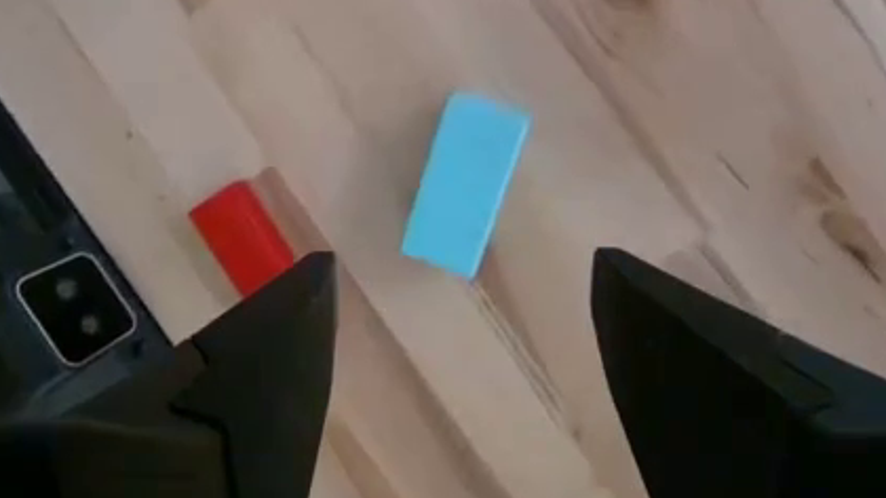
Quick one: tapping the red block at (233, 220) to move it farther from the small teal block at (482, 133). left or right side, as seen in the image?

right

From the camera's view, would pushing the small teal block at (482, 133) on its right side make it slide toward the red block at (233, 220)?

yes

If you convert top-origin pixel y to y-up coordinates using y' = height - y, which has the larger y', the red block at (233, 220) or the small teal block at (482, 133)?

the small teal block

